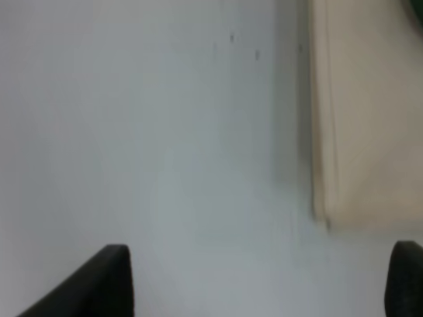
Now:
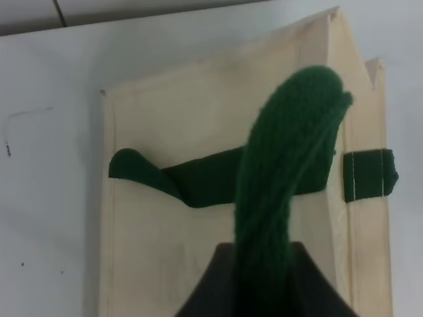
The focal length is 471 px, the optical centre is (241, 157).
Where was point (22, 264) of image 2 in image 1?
out of view
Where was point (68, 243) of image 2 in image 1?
out of view
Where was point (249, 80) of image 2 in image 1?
out of view
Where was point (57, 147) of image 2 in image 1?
out of view
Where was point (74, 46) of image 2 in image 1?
out of view
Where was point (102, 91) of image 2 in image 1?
out of view
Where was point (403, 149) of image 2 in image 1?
out of view
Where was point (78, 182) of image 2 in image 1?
out of view
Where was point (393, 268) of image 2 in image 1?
out of view
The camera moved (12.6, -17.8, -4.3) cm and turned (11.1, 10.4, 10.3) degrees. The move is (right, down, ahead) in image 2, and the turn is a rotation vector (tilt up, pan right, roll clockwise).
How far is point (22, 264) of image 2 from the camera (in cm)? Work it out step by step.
Match in image 1: out of view, so can't triangulate
Estimated depth: about 42.7 cm
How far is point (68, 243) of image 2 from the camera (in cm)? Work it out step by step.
Match in image 1: out of view, so can't triangulate
Estimated depth: about 43.5 cm
